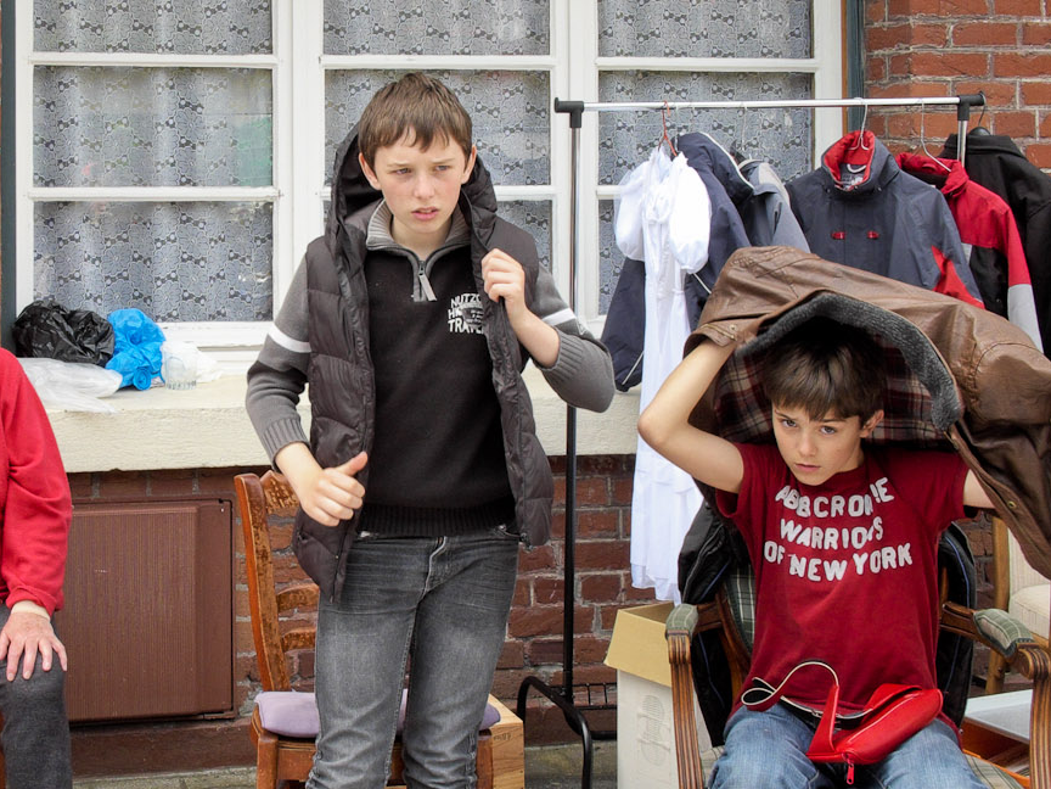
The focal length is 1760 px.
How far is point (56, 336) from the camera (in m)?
4.879
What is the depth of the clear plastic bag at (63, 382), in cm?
473.8
